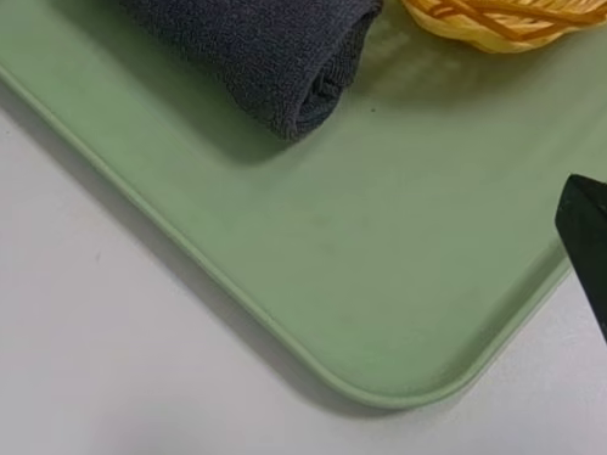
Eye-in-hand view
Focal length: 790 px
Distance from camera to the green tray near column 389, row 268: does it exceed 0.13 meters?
Yes
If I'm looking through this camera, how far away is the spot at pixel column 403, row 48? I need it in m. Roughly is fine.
~0.30 meters
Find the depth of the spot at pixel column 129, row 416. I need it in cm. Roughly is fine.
~25 centimeters
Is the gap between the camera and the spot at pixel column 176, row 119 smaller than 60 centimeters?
Yes
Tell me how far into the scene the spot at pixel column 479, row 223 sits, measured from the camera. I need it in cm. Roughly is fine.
~28 centimeters
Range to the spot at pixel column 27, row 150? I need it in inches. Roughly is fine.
~11 inches
